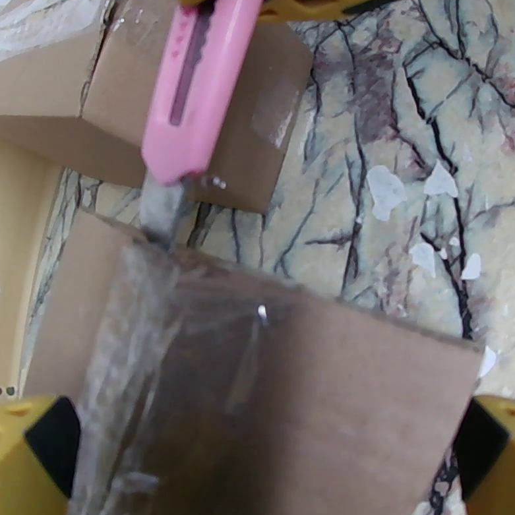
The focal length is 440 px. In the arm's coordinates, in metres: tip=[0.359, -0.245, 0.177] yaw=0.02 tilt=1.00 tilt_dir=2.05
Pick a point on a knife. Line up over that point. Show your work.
Knife: pixel (200, 70)
Spot straight below the gripper: (415, 382)
Offset right in the picture ≈ 0.001 m
Offset up in the picture ≈ 0.080 m
Picture right, in the arm's axes = (cos(yaw), sin(yaw)) = (cos(0.02), sin(0.02)) = (1.000, 0.020)
Picture up, in the arm's axes = (-sin(yaw), cos(yaw)) = (-0.020, 1.000)
Move = offset right × picture right + offset up × picture up = 0.001 × (1.000, 0.020) + 0.080 × (-0.020, 1.000) = (-0.001, 0.080) m
New position = tip + move = (0.359, -0.245) + (-0.001, 0.080) = (0.358, -0.165) m
Distance to move = √((-0.001)² + 0.080²) = 0.080 m
Lined up before moving (within 0.02 m)? 0.080 ≥ 0.02, so no
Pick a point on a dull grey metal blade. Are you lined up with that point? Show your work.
Dull grey metal blade: pixel (160, 212)
Spot straight below the gripper: (415, 382)
Offset right in the picture ≈ -0.026 m
Offset up in the picture ≈ 0.053 m
Picture right, in the arm's axes = (cos(yaw), sin(yaw)) = (cos(0.02), sin(0.02)) = (1.000, 0.020)
Picture up, in the arm's axes = (-sin(yaw), cos(yaw)) = (-0.020, 1.000)
Move = offset right × picture right + offset up × picture up = -0.026 × (1.000, 0.020) + 0.053 × (-0.020, 1.000) = (-0.027, 0.052) m
New position = tip + move = (0.359, -0.245) + (-0.027, 0.052) = (0.332, -0.193) m
Distance to move = √((-0.027)² + 0.052²) = 0.059 m
Lined up (within 0.02 m)? 0.059 ≥ 0.02, so no
